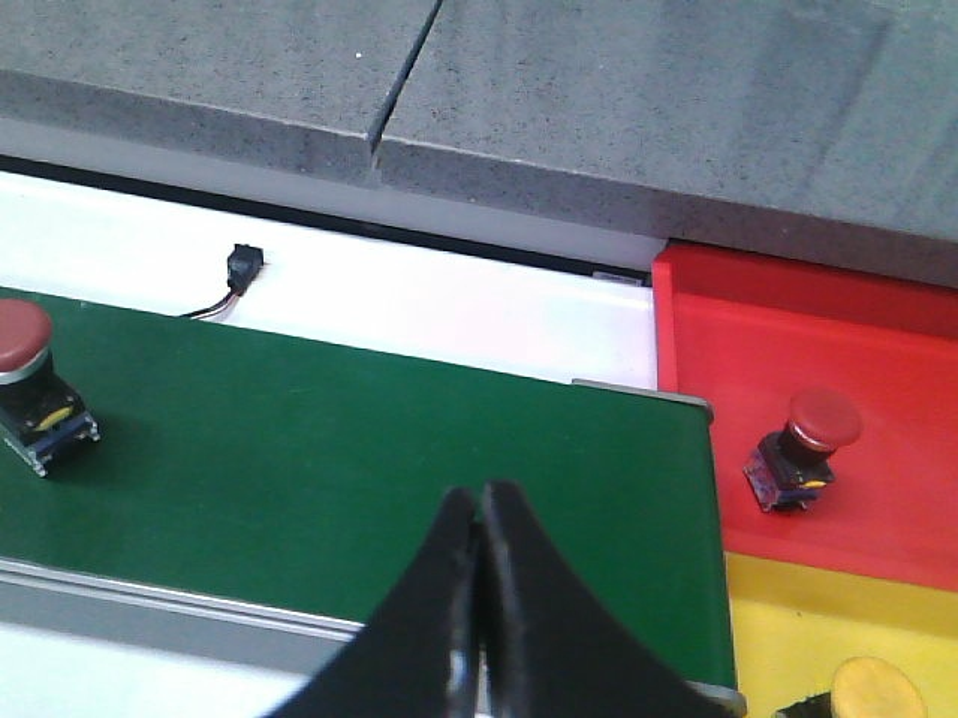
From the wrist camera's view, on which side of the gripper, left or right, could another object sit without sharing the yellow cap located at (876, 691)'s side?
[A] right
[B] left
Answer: [B] left
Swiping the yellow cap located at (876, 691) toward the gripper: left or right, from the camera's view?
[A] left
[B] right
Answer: [A] left
